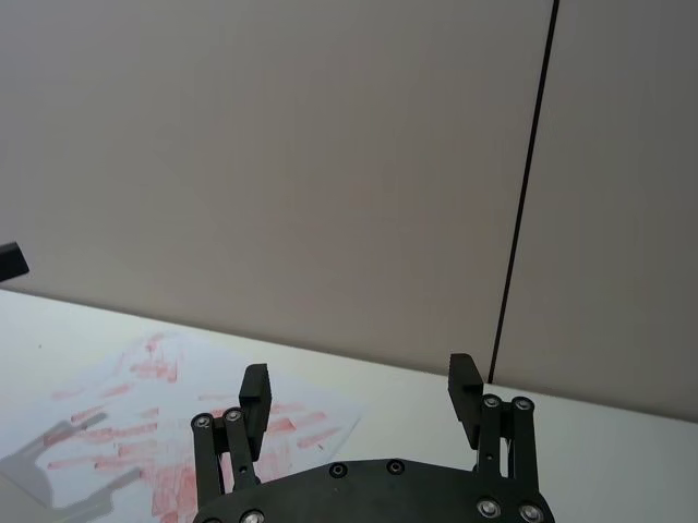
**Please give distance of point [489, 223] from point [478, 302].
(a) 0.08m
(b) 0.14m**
a

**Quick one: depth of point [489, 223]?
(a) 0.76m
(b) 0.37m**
b

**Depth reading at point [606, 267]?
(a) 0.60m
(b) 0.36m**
b

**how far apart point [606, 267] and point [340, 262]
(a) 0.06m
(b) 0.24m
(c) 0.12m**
b

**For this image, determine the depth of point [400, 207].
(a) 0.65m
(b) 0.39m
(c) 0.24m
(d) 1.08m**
b

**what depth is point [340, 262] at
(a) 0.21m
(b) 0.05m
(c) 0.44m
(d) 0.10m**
c

